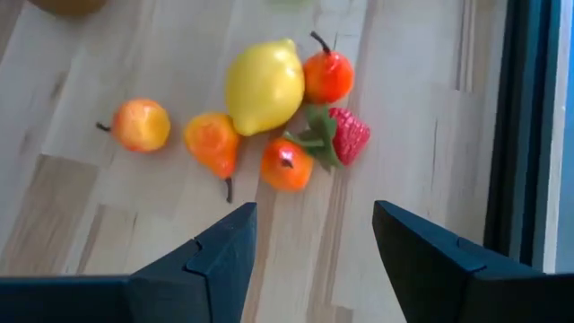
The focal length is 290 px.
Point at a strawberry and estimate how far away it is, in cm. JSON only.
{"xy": [347, 135], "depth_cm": 15.5}
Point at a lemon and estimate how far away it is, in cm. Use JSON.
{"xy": [264, 85], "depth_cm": 14.9}
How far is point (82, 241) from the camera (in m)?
0.167
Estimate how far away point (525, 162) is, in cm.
16.7
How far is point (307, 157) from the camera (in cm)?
15.7
